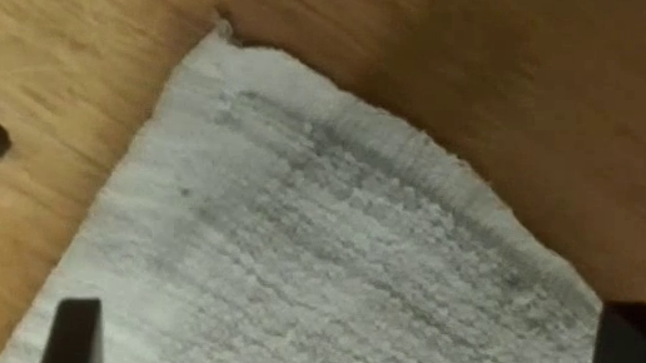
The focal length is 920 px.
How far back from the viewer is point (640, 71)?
0.20 meters

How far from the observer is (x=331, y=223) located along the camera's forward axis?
210 millimetres

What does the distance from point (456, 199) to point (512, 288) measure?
2.5 centimetres

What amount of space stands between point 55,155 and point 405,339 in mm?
92

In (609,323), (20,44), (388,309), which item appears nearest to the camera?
(609,323)

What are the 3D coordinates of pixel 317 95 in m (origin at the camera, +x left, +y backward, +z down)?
(0.002, -0.199, -0.018)

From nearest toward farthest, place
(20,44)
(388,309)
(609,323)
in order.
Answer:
(609,323) → (20,44) → (388,309)

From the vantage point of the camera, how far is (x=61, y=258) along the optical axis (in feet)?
0.68

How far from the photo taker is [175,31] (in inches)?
7.67

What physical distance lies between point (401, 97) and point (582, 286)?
0.06 metres

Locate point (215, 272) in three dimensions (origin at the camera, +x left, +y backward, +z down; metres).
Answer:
(0.025, -0.212, 0.021)

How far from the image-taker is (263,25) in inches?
7.72

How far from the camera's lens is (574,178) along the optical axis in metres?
0.21

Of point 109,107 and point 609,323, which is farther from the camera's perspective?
point 109,107

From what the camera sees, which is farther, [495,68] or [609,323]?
[495,68]

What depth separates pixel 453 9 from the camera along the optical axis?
197 mm

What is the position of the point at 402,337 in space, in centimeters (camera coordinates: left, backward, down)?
(-1.8, -22.0, 3.7)

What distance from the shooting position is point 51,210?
20.5cm

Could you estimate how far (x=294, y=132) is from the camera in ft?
0.66

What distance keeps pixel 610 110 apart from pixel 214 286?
0.09m

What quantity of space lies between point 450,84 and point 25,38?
9.2cm

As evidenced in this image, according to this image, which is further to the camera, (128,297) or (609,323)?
(128,297)
